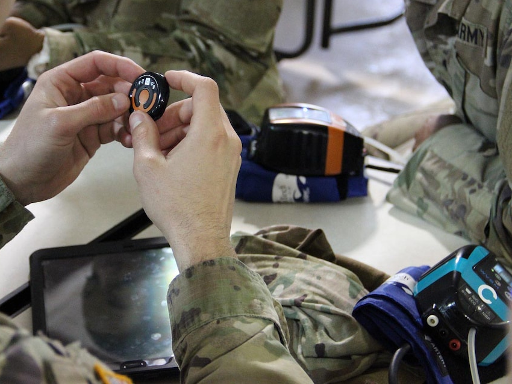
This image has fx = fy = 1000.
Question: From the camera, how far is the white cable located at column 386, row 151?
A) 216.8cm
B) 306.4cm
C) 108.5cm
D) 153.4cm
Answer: D) 153.4cm

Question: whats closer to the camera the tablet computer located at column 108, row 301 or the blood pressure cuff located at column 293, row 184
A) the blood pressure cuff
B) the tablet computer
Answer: B) the tablet computer

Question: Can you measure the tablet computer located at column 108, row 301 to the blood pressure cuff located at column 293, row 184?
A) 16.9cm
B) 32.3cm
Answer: B) 32.3cm

